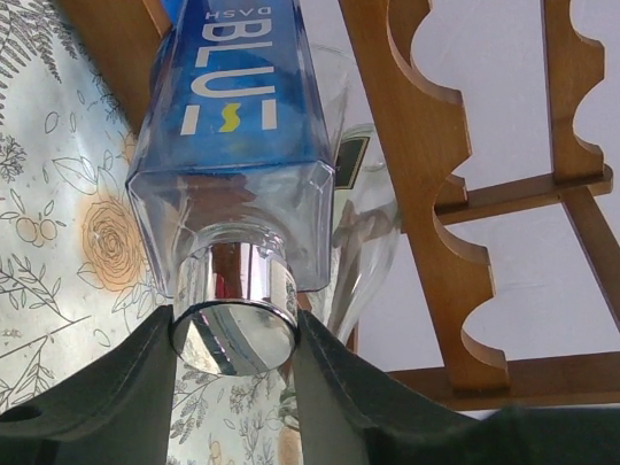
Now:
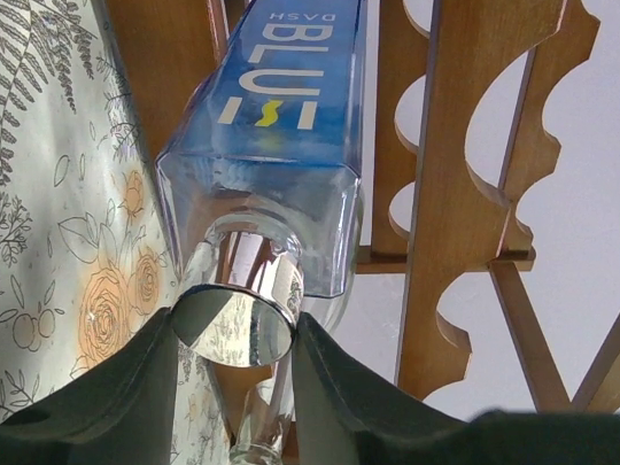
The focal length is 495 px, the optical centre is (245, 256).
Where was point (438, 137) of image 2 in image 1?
[363, 36]
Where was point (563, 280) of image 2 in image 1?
out of view
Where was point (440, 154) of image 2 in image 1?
[371, 52]
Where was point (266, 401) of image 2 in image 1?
hidden
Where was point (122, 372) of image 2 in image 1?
on the gripper
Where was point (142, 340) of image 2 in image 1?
on the gripper
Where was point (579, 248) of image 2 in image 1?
out of view
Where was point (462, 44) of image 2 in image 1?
out of view
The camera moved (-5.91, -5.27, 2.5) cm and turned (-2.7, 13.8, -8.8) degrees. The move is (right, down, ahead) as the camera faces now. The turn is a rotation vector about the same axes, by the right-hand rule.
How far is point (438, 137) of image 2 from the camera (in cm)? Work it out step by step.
Match in image 1: (363, 36)
Lens distortion: small
With the camera's turn undone = (363, 36) rotated by (2.7, -13.8, 8.8) degrees = (277, 27)
Parallax in x = 277 − 438 = -161 px
Pixels from centre = 277 − 245 = 32 px
Depth = (focal length × move right − pixels from centre × move ahead) ÷ parallax = (495 × (-5.91) − 32 × 2.5) ÷ (-161) = (-2925.45 − 80) ÷ (-161) = -3005.45 ÷ (-161) = 18.7 cm
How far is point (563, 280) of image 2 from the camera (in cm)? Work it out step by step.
Match in image 1: out of view, so can't triangulate
Depth ≈ 56.6 cm
